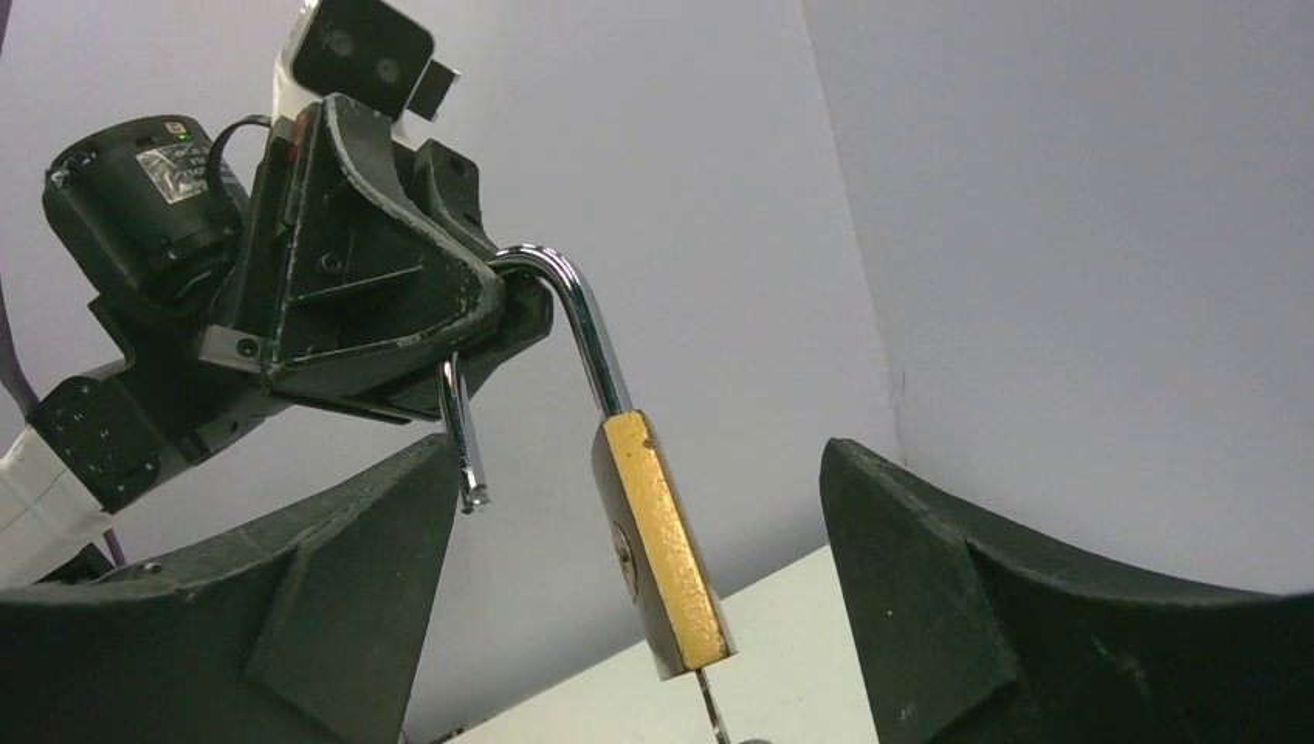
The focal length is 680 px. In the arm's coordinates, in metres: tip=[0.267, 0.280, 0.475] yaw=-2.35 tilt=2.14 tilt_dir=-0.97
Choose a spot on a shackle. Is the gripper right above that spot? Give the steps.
Shackle: at (581, 334)
Going straight down, the gripper lands at: (638, 453)
Offset right in the picture ≈ -0.006 m
Offset up in the picture ≈ 0.010 m
Picture right, in the arm's axes = (cos(yaw), sin(yaw)) = (cos(-2.35), sin(-2.35)) = (-0.703, -0.711)
Picture up, in the arm's axes = (-sin(yaw), cos(yaw)) = (0.711, -0.703)
Move = offset right × picture right + offset up × picture up = -0.006 × (-0.703, -0.711) + 0.010 × (0.711, -0.703) = (0.011, -0.003) m
Target = tip + move = (0.267, 0.280) + (0.011, -0.003) = (0.278, 0.277) m
Distance to move = √(0.011² + (-0.003)²) = 0.011 m
Lined up (within 0.02 m)? 0.011 < 0.02, so yes
